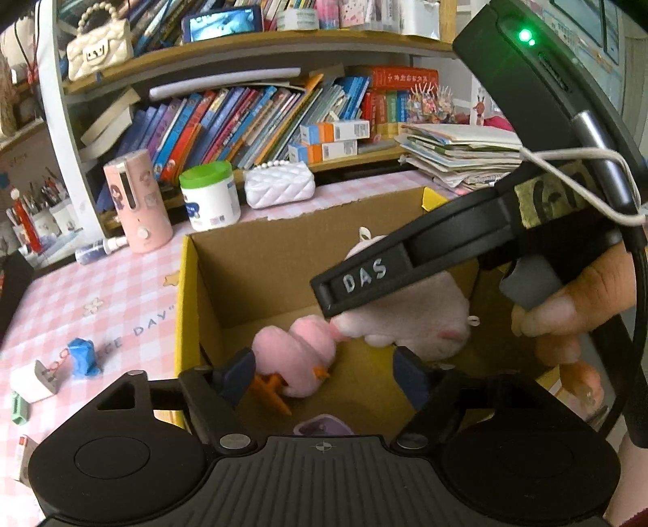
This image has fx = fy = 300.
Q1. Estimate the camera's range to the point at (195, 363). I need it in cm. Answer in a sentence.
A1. The point at (195, 363) appears at a camera distance of 16 centimetres.

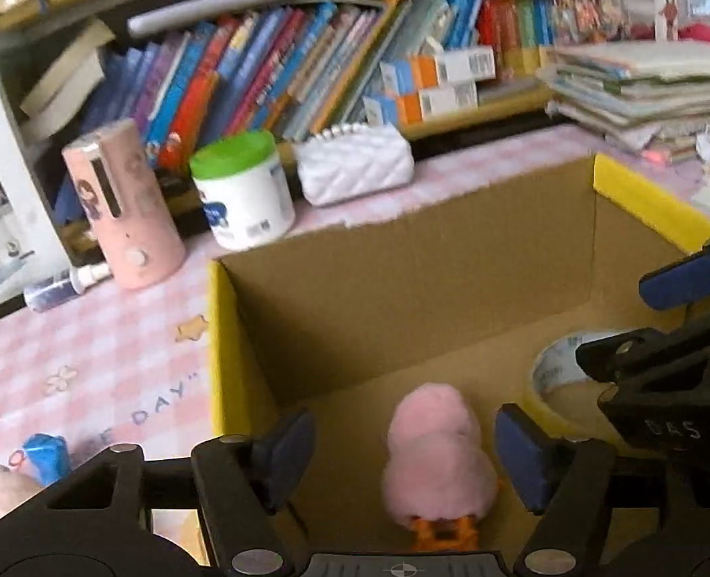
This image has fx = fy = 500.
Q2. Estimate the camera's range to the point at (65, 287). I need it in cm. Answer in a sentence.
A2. The point at (65, 287) appears at a camera distance of 52 centimetres.

